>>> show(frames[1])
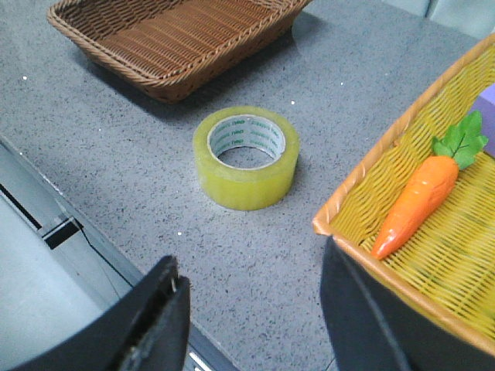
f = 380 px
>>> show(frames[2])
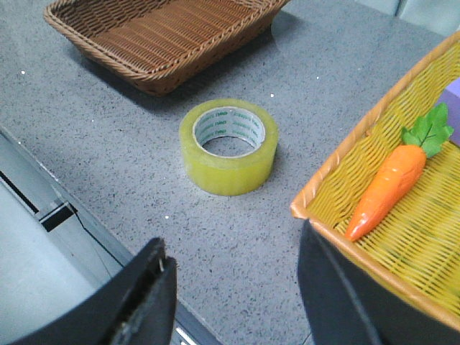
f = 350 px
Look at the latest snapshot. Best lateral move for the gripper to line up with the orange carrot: right.
